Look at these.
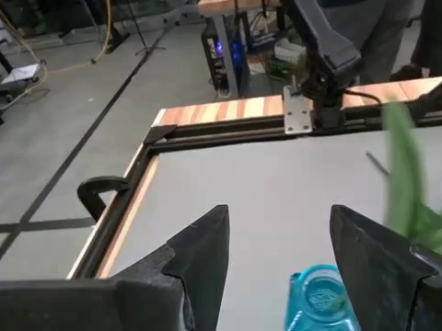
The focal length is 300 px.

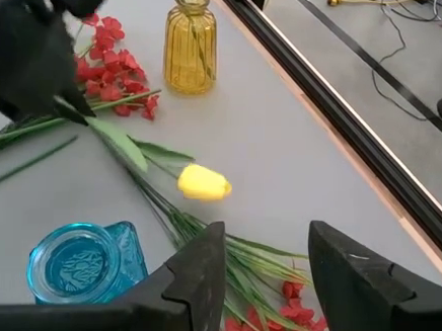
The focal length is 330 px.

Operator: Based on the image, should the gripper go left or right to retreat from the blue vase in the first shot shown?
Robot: Left
